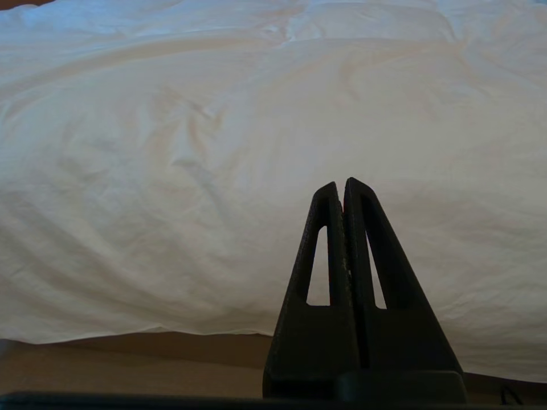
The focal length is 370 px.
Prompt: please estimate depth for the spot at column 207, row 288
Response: It's about 15.4in away.

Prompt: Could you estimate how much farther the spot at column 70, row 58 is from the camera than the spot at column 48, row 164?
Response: It's 6.0in deeper.

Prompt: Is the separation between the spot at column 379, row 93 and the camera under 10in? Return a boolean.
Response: False

